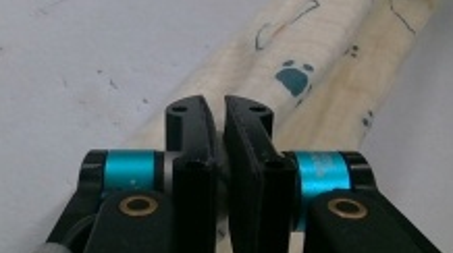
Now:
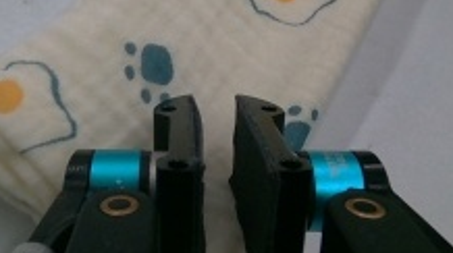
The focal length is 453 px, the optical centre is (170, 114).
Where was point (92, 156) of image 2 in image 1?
on the gripper
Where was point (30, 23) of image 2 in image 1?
[118, 140]
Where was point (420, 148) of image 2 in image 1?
hidden
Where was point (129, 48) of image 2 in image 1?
hidden
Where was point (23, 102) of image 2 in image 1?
hidden
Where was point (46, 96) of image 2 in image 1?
hidden
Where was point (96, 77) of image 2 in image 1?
hidden
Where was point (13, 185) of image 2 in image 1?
out of view
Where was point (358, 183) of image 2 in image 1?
on the gripper
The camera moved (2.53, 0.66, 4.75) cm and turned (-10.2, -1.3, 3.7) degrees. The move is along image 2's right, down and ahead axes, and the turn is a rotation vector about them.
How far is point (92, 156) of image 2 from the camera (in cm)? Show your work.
Match in image 1: it moves with the camera, so can't triangulate
Depth ≈ 8.2 cm
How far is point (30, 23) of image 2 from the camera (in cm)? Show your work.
Match in image 1: (118, 140)
Lens distortion: small
Without the rotation = (118, 140) rotated by (10.2, 1.3, -3.7) degrees = (127, 62)
Disparity in x = 127 - 30 = 97 px
Pixels from centre = 127 - 170 = -43 px
Depth = (focal length · move right - pixels from centre · move ahead) / disparity = (453 · 2.53 - (-43) · 4.75) / 97 = (1146.09 - (-204.25)) / 97 = 1350.34 / 97 = 13.9 cm
